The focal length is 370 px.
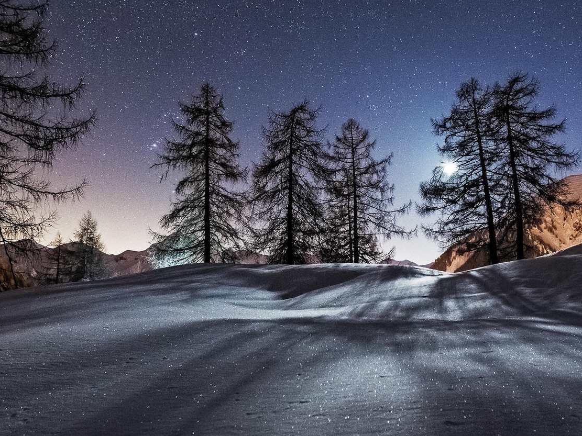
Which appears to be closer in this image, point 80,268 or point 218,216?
point 218,216

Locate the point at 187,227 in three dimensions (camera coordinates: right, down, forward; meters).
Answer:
(-4.10, 0.34, 16.51)

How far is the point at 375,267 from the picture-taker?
684 centimetres

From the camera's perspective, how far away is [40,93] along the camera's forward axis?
9.95 m

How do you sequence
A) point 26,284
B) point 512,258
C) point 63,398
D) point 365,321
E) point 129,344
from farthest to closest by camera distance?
1. point 512,258
2. point 26,284
3. point 365,321
4. point 129,344
5. point 63,398

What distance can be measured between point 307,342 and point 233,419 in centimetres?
118

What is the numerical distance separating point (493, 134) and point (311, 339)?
1385 cm

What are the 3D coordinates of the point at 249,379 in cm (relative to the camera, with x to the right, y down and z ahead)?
(-17, 78, 188)

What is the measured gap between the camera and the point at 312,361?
2.12 meters

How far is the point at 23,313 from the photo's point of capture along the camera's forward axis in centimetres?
398

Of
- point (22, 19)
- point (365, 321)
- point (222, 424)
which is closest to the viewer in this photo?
point (222, 424)

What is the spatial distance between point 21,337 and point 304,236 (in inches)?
528

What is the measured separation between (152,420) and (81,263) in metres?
33.8

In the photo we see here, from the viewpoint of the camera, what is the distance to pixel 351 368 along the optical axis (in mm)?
1968

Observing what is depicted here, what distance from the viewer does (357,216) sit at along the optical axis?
16.9m

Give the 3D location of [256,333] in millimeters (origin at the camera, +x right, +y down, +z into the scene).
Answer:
(-211, 832, 2798)

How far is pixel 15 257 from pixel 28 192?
5.14ft

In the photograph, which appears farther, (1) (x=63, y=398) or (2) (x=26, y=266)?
(2) (x=26, y=266)

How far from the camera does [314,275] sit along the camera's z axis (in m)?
6.56

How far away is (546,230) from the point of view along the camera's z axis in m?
26.1

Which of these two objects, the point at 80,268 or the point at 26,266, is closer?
the point at 26,266

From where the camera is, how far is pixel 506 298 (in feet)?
12.9

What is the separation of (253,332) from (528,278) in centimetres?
380
